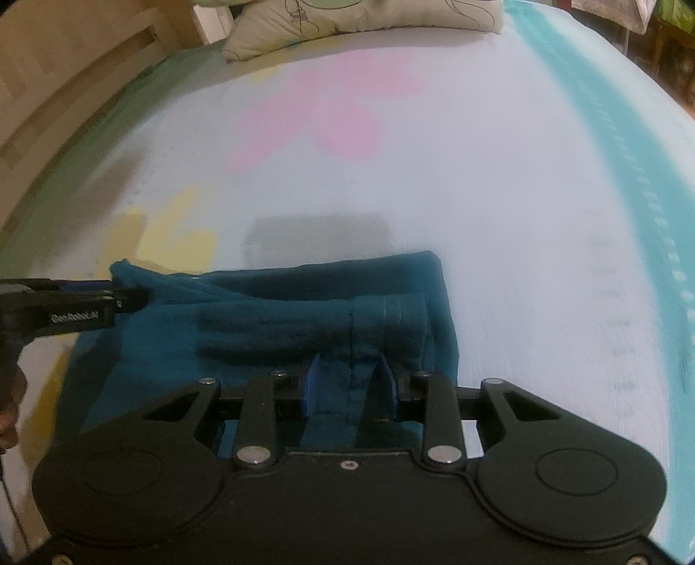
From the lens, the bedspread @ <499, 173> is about 214 mm away.
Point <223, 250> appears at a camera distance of 244 mm.
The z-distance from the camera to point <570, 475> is 45 mm.
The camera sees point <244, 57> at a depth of 534 mm.
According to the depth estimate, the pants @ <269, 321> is 159 mm from the camera.
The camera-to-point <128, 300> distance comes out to 185 mm.
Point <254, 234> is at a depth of 243 mm.
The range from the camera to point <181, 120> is 464 mm.
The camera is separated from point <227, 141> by 350 mm.
